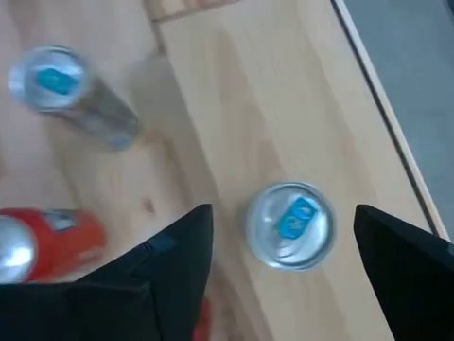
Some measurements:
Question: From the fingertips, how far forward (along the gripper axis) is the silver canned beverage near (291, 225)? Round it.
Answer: 0.06 metres

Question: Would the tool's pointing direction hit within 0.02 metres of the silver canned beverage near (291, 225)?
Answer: No

